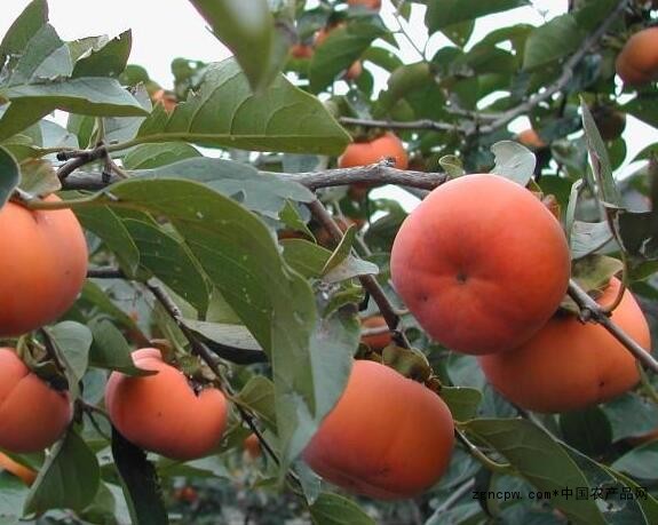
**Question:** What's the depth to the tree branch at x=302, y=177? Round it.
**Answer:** Estimated at 0.63 metres.

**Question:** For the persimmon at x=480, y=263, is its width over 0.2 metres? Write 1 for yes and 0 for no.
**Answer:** 0

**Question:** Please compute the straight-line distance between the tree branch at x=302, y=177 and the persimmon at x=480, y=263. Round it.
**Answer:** roughly 0.09 metres

